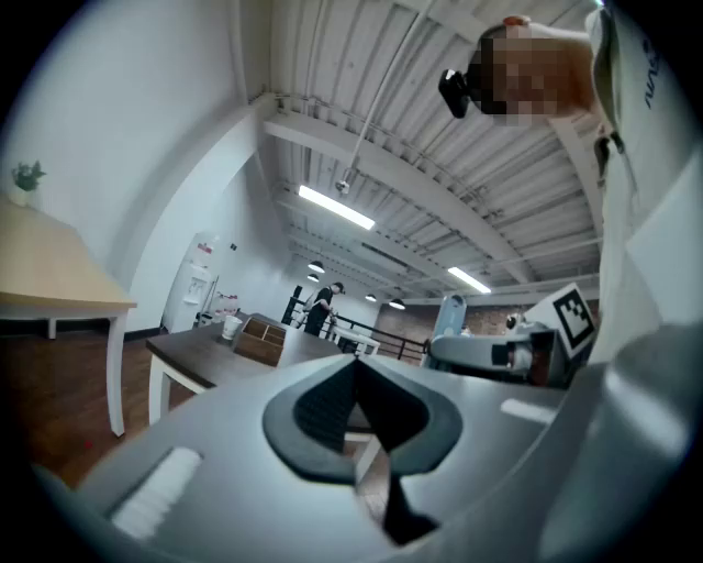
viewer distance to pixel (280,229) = 410 centimeters
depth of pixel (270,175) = 234 centimeters
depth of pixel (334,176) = 232 centimeters
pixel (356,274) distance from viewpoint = 528 centimeters
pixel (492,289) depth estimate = 276 centimeters
